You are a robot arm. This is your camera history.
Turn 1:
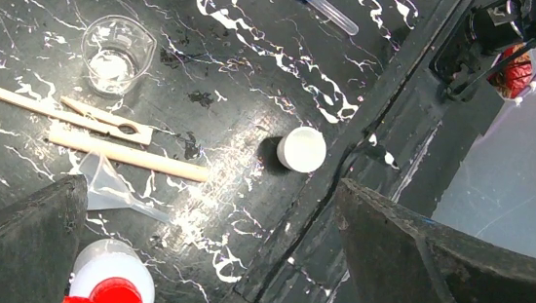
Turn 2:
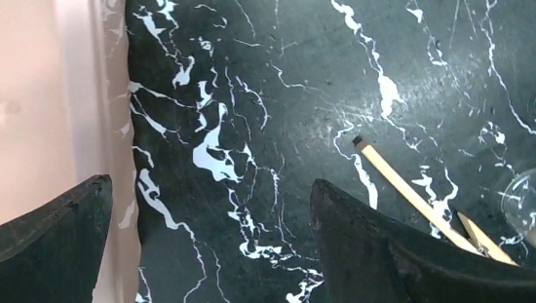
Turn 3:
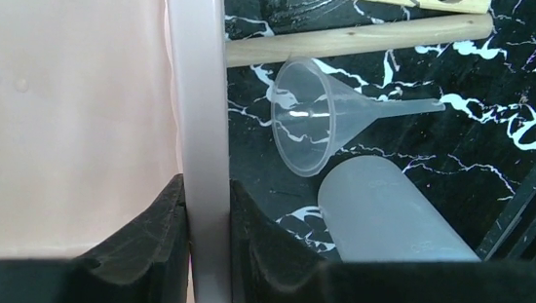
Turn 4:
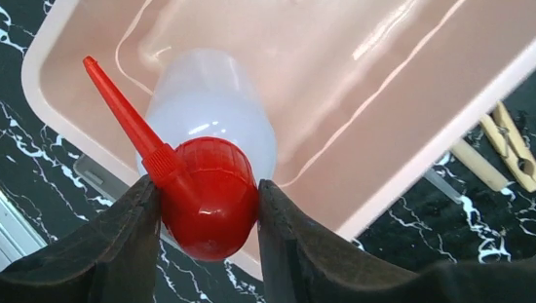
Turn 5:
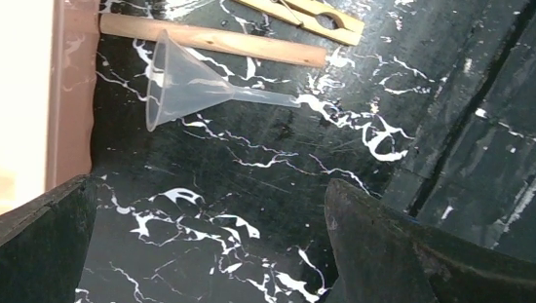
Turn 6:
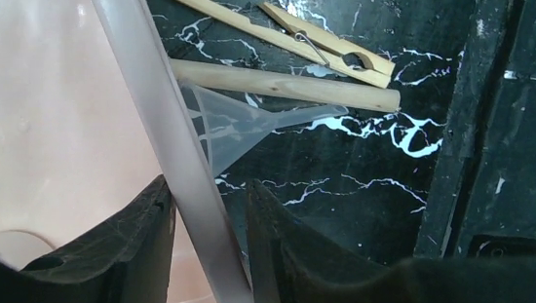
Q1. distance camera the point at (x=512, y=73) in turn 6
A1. Around 292 millimetres.

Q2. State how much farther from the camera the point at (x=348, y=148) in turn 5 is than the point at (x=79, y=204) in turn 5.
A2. Approximately 188 millimetres.

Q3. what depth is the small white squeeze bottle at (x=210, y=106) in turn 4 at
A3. I'd say 188 millimetres.

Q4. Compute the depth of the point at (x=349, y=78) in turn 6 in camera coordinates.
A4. It's roughly 272 millimetres from the lens.

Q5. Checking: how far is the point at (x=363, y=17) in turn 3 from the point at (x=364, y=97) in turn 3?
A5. Best guess: 47 millimetres.

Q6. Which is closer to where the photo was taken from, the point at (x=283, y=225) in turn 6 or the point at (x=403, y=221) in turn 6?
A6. The nearer one is the point at (x=283, y=225) in turn 6.

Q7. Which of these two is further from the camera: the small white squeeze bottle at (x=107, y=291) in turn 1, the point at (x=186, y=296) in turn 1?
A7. I think the point at (x=186, y=296) in turn 1.

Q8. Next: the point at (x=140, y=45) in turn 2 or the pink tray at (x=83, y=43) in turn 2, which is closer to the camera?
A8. The pink tray at (x=83, y=43) in turn 2, by the look of it.

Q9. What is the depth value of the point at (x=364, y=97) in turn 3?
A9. Around 263 millimetres.

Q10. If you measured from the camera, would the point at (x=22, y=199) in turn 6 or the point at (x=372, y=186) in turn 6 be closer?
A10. I'd say the point at (x=22, y=199) in turn 6.

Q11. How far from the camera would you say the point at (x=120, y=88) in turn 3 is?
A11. The depth is 233 millimetres.

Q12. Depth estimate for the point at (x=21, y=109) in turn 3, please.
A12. The depth is 229 millimetres.

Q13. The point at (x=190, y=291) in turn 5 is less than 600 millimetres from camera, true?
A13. yes

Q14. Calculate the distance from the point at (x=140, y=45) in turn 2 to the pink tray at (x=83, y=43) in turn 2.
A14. They're about 148 millimetres apart.

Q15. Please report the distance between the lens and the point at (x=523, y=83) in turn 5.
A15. It's about 318 millimetres away.

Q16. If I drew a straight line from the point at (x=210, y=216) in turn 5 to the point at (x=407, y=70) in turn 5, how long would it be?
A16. Estimated: 174 millimetres.

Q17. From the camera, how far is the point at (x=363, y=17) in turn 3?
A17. Roughly 240 millimetres.

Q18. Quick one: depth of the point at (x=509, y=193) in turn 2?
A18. 318 millimetres, roughly.

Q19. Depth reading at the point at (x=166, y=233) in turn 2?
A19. That's 314 millimetres.

